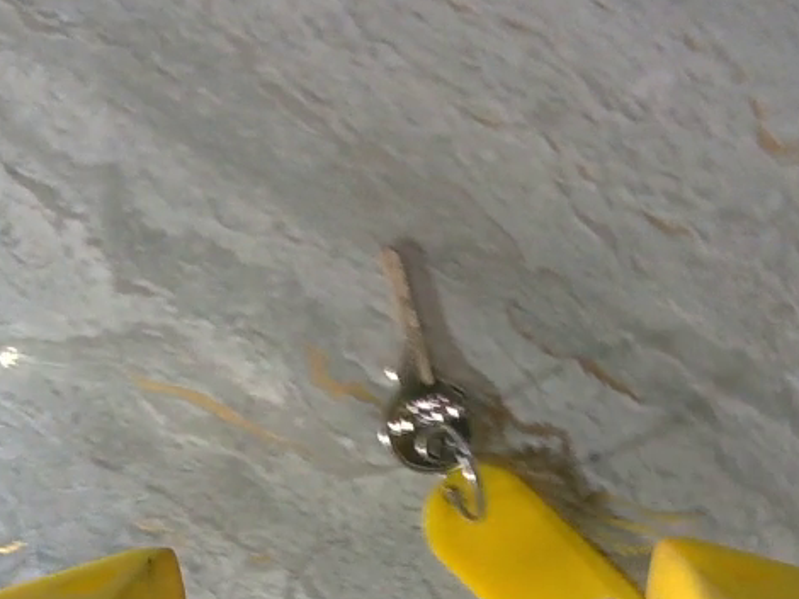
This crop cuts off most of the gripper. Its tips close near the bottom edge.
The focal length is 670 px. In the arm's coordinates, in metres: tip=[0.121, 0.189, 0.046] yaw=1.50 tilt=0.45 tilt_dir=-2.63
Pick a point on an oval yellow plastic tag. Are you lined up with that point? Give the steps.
Oval yellow plastic tag: at (548, 584)
Where the gripper would land: (454, 509)
Gap right in the picture ~ 0.017 m
Gap up in the picture ~ -0.014 m
Picture right, in the arm's axes = (cos(yaw), sin(yaw)) = (cos(1.50), sin(1.50)) = (0.071, 0.997)
Picture up, in the arm's axes = (-sin(yaw), cos(yaw)) = (-0.997, 0.071)
Move = gap right * picture right + gap up * picture up = 0.017 * (0.071, 0.997) + (-0.014) * (-0.997, 0.071) = (0.015, 0.016) m
Target = tip + move = (0.121, 0.189) + (0.015, 0.016) = (0.136, 0.205) m
Distance to move = sqrt(0.015**2 + 0.016**2) = 0.022 m
Lined up (within 0.02 m)? 0.022 >= 0.02, so no
